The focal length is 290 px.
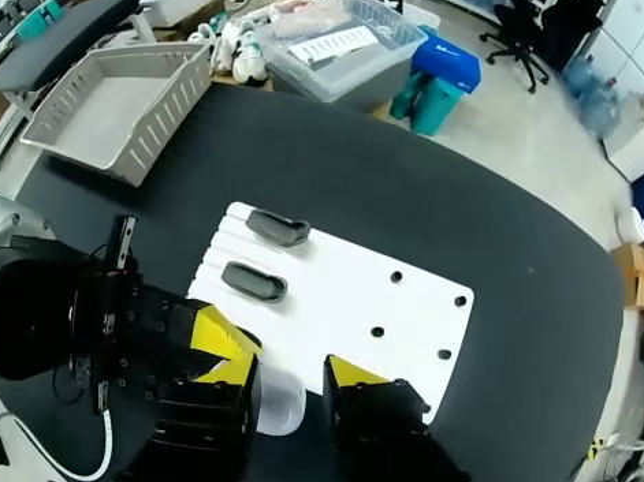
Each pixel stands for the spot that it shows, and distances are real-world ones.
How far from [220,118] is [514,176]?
1488mm

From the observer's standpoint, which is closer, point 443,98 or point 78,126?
point 78,126

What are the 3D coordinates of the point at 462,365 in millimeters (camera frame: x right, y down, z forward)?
(163, 138, 277)

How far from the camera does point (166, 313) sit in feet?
0.418

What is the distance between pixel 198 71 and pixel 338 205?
0.292 metres

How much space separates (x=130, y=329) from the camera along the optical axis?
128mm

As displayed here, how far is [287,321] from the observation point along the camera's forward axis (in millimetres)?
280

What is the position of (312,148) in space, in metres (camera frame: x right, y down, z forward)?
(-0.011, -0.120, 0.358)

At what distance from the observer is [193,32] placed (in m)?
1.163

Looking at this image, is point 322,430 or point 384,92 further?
point 384,92

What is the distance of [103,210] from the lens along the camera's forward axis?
1.061ft

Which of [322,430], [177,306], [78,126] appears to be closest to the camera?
[177,306]

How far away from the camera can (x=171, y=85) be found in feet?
0.972

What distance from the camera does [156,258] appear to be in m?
0.305

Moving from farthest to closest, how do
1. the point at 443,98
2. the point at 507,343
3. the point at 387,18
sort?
the point at 443,98, the point at 387,18, the point at 507,343

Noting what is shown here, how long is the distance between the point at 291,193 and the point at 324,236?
7.0 centimetres

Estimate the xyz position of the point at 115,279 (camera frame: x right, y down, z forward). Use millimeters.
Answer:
(-110, 20, 126)

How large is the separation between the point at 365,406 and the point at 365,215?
26.5cm

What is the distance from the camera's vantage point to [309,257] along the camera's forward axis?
30.2 centimetres

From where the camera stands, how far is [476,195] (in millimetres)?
345

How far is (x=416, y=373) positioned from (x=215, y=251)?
9.95 inches

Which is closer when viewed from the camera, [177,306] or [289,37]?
[177,306]

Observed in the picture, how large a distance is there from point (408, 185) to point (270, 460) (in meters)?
0.359
